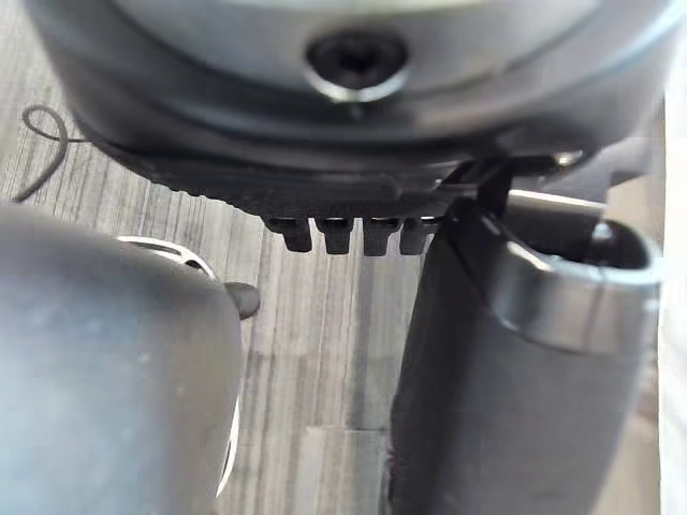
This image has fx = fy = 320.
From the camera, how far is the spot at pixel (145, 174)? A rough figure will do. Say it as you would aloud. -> sixty-five millimetres
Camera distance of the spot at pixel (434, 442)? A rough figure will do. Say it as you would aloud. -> sixty-five millimetres
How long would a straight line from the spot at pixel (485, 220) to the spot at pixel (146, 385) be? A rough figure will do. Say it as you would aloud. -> seventy-three millimetres
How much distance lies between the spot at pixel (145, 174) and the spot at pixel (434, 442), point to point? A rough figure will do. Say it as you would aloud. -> eighty millimetres
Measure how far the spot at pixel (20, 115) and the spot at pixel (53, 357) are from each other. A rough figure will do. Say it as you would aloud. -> seven hundred sixty-six millimetres
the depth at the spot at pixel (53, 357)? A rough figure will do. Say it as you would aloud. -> seventy-two millimetres
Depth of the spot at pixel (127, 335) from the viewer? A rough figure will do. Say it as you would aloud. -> sixty-five millimetres
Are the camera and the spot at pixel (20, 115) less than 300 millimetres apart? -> no
